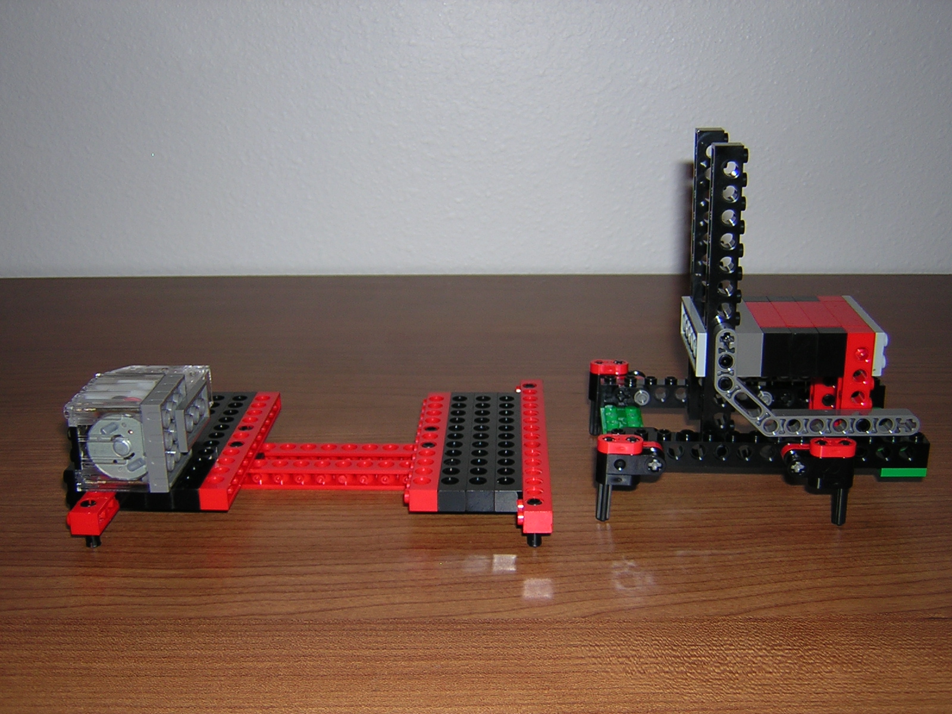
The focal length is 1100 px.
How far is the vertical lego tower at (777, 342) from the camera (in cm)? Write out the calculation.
Opposite edges: (720, 127), (720, 472)
Real size ~ 12.6 cm
Size in the image = 472 - 127 = 345 px
Distance from the camera = focal length * real size / size in the image = 1100 * 12.6 / 345 = 40.2 cm
